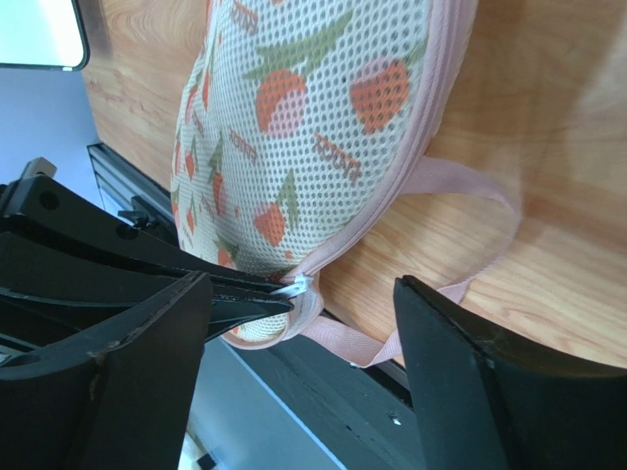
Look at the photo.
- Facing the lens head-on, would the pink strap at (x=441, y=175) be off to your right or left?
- Left
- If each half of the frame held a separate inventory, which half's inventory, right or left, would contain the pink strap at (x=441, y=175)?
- Right
